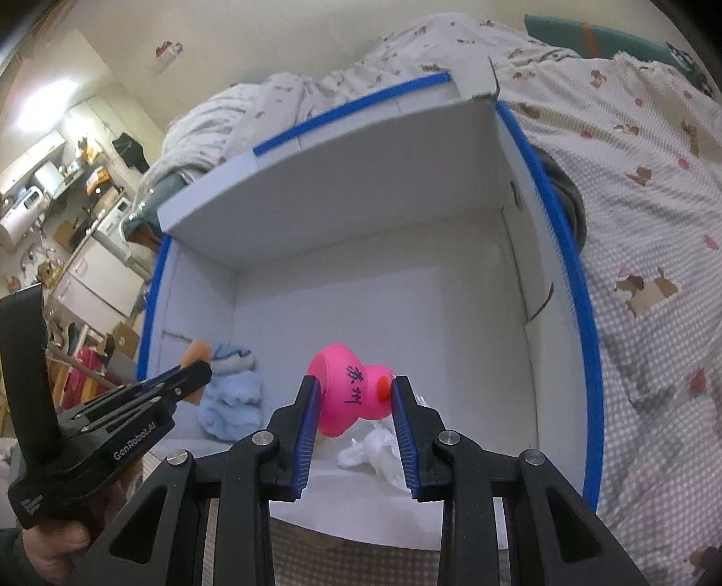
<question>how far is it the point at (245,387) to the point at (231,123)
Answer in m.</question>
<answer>0.928</answer>
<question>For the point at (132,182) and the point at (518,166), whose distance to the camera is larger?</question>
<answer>point at (132,182)</answer>
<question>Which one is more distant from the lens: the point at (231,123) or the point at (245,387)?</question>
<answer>point at (231,123)</answer>
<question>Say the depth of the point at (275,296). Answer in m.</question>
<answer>0.318</answer>
